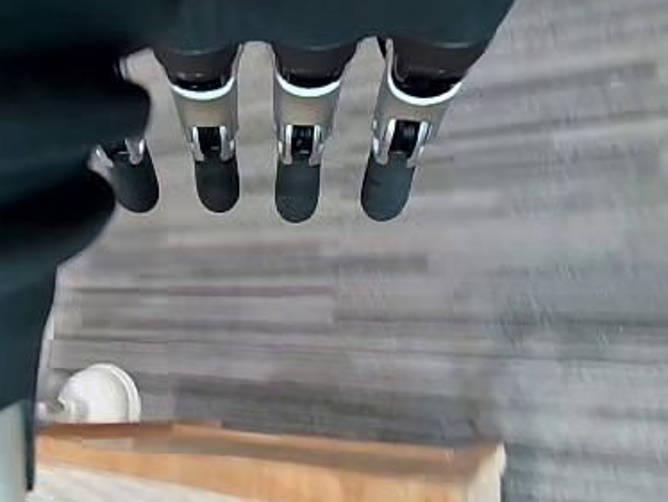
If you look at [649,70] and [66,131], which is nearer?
[66,131]

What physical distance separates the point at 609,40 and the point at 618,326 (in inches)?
11.21

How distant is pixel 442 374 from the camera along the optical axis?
0.588 metres

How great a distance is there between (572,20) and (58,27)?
27.20 inches

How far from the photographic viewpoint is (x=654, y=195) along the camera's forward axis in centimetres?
58.5

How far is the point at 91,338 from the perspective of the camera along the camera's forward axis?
732 mm

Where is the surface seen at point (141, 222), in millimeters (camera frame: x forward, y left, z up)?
(758, 262, 40)

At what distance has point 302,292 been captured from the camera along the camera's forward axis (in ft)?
2.165

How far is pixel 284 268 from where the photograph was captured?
674mm

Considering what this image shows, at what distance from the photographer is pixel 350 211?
669mm

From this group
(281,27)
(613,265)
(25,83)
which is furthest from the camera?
(613,265)

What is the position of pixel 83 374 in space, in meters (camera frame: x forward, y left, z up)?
(0.674, 0.320, -0.155)

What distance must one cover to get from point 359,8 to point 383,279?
21.91 inches

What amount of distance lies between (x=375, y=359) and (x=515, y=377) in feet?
0.450

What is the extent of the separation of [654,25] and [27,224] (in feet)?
2.291

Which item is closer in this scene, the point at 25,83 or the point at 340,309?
the point at 25,83

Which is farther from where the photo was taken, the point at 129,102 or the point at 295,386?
the point at 295,386

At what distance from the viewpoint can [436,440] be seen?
571 millimetres

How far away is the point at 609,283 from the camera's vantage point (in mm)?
572

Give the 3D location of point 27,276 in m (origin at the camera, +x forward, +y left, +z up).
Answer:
(0.052, 0.030, -0.002)

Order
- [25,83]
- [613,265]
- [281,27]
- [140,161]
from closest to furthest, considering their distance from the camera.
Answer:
[25,83], [281,27], [140,161], [613,265]

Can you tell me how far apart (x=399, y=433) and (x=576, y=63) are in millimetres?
412

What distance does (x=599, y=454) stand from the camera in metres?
0.531
